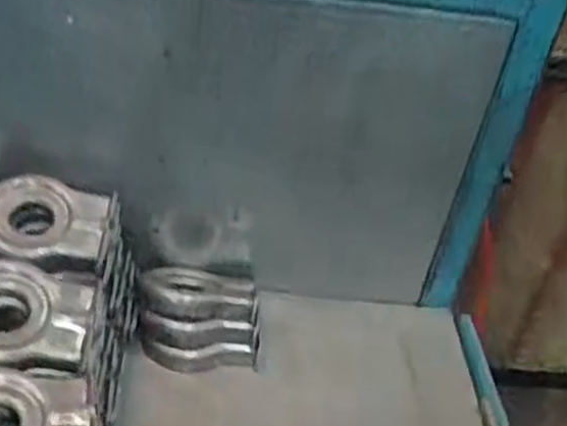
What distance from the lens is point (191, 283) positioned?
0.844 metres

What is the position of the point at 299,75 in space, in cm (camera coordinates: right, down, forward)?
(1.5, -12.9, 75.8)

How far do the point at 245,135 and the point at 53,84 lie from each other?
0.196 meters

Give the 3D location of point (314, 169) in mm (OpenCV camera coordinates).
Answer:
(34, -47, 870)

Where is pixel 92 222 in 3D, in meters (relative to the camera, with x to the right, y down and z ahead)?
(-0.177, 0.009, 0.734)

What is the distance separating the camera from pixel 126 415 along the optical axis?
2.425ft

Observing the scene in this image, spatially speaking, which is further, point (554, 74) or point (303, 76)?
point (554, 74)

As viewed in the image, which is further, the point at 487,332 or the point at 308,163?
the point at 487,332

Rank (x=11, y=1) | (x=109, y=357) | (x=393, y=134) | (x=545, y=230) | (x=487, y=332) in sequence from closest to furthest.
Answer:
(x=11, y=1), (x=109, y=357), (x=393, y=134), (x=545, y=230), (x=487, y=332)

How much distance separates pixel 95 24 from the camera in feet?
2.253

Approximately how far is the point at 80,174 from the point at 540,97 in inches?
20.15

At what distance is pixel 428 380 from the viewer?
82.0 cm

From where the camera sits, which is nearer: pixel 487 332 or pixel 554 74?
pixel 554 74

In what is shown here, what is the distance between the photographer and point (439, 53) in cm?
71.9

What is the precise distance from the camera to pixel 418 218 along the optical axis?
93.3 centimetres

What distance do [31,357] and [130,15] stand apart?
0.968 feet

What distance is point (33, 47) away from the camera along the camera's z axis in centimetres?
70.7

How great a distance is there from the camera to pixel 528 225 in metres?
1.054

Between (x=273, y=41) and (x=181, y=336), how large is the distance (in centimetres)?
30.0

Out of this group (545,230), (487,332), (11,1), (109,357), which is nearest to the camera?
(11,1)

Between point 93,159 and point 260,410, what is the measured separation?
0.305 m

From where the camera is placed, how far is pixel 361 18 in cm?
69.3

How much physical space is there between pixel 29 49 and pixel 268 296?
0.343 m
